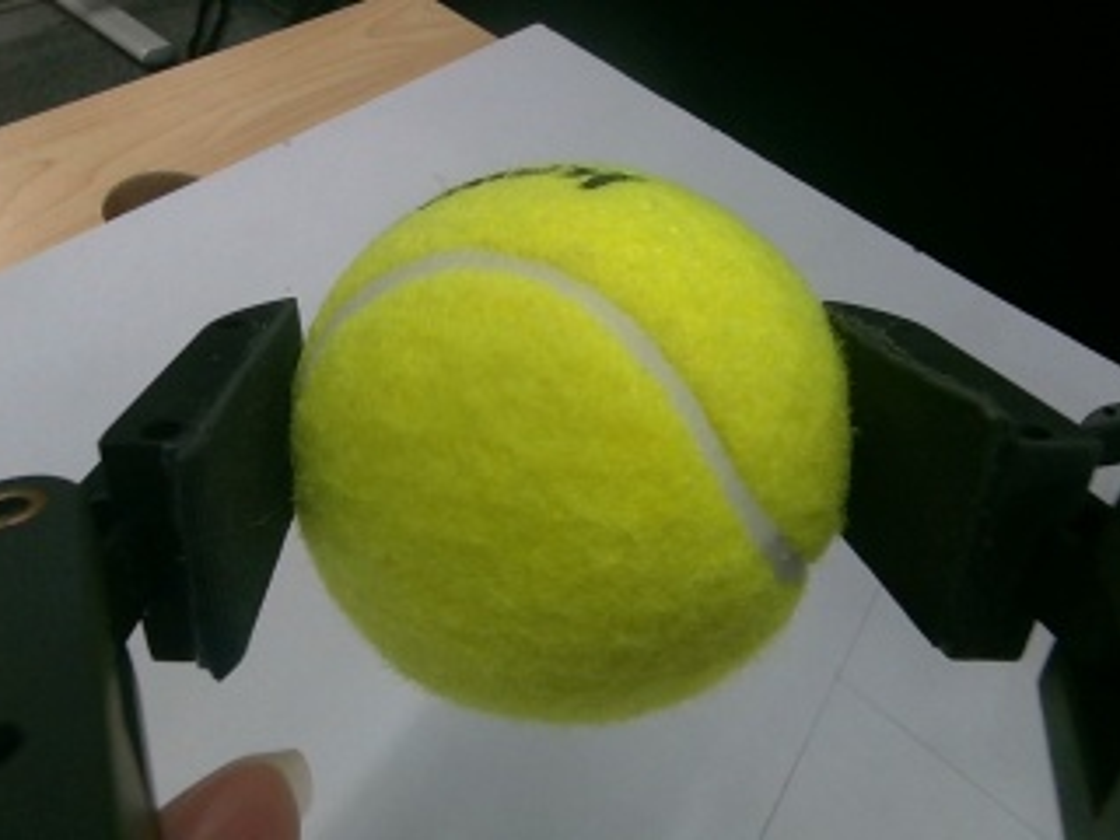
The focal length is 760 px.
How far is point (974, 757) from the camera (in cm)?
23.0
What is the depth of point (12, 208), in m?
0.311
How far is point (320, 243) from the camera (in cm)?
30.1
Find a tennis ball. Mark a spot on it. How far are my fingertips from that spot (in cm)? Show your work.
Where the fingertips would meet: pixel (540, 386), depth ≈ 10.8 cm
Tennis ball: pixel (572, 439), depth ≈ 7.8 cm
Forward = object depth - fingertip depth = 7.8 - 10.8 = -3.0 cm
Right of the fingertips ≈ 0.2 cm
Down from the fingertips ≈ 0.7 cm
Distance = √(forward² + right² + down²) = √((-3.0)² + 0.2² + 0.7²) = 3.1 cm
